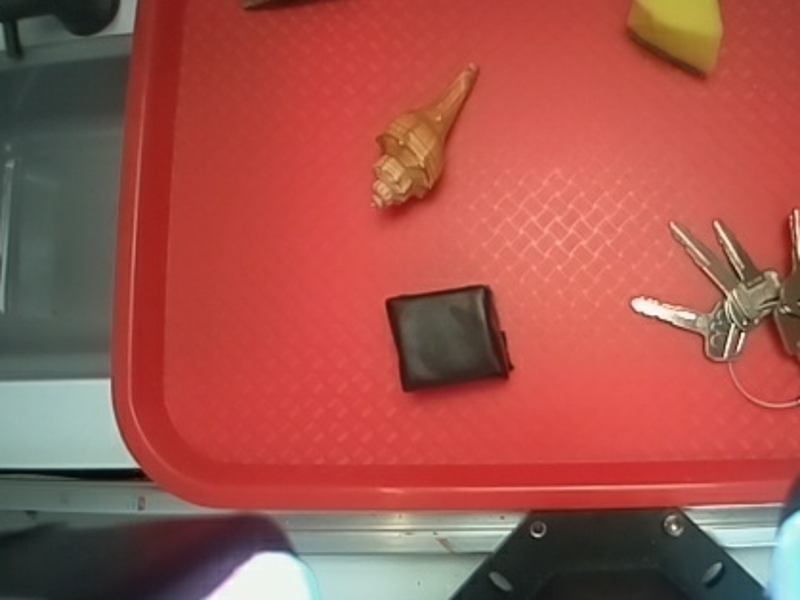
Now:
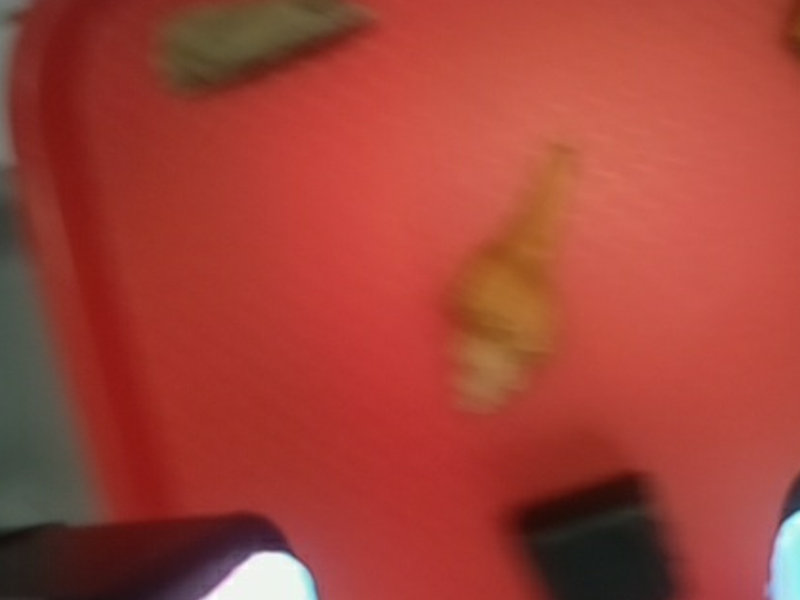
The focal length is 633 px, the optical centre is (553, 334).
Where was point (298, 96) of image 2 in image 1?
[316, 18]
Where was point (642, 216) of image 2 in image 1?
[516, 120]
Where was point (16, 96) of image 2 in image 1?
out of view
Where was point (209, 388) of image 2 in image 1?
[206, 183]
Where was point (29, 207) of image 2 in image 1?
[131, 51]
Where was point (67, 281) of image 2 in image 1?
[139, 99]
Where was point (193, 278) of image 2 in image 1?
[219, 112]
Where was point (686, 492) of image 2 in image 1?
[519, 313]
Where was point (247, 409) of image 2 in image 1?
[227, 201]
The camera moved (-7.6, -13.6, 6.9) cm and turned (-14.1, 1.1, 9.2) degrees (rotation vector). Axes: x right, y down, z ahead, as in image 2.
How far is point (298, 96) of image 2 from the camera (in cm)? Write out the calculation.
Match in image 1: (316, 18)
Lens distortion: too large to triangulate
Depth by eye: about 19.8 cm
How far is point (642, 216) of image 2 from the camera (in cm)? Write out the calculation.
Match in image 1: (516, 120)
Lens distortion: small
Without the rotation = (516, 120) rotated by (14.1, -1.1, -9.2) degrees = (447, -62)
Disparity in y = -62 - 216 = -278 px
Pixels from centre = -62 - 334 = -396 px
Depth = (focal length * move down - pixels from centre * move ahead) / disparity = (633 * (-13.6) - (-396) * 6.9) / (-278) = (-8608.8 - (-2732.4)) / (-278) = -5876.4 / (-278) = 21.1 cm
